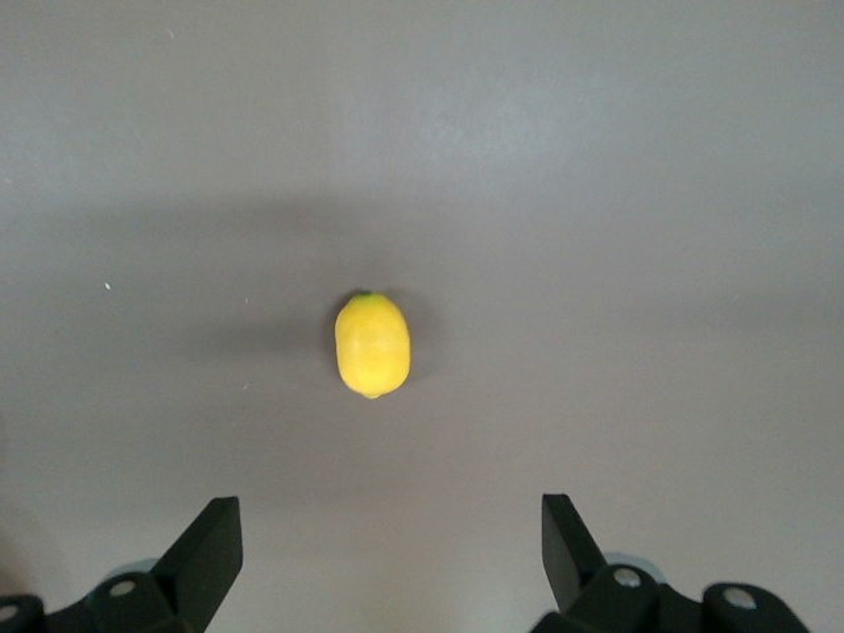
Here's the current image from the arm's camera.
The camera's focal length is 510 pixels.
- Hey, is the hand aimed at the lemon seen at (371, 329) to within about 2.1 centimetres?
A) No
B) Yes
- A
- What is the remaining forward travel for the fingers to reach the lemon seen at (371, 329)?
A) 24.2 centimetres
B) 34.9 centimetres
- A
